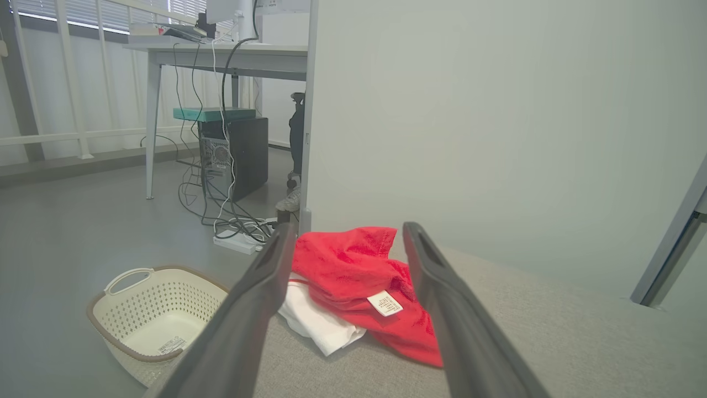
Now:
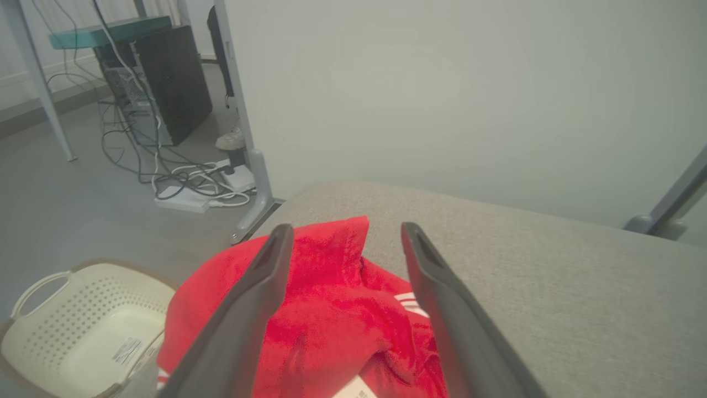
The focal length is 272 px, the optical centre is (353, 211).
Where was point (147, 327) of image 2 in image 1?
[190, 331]
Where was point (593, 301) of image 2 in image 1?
[539, 308]
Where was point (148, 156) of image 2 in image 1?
[214, 205]
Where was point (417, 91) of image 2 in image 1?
[435, 180]
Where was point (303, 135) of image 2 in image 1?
[346, 201]
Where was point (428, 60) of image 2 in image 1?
[444, 160]
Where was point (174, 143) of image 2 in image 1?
[233, 200]
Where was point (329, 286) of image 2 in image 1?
[371, 255]
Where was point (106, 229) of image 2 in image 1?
[169, 253]
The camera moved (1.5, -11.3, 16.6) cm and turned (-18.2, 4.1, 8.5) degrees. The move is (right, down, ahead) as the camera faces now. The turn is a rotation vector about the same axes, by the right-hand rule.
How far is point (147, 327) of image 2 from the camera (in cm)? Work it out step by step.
Same point in image 1: (190, 331)
Lens distortion: too large to triangulate
Estimated depth ≈ 61.4 cm
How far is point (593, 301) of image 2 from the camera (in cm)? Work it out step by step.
Same point in image 1: (539, 308)
Lens distortion: too large to triangulate
Estimated depth ≈ 25.0 cm
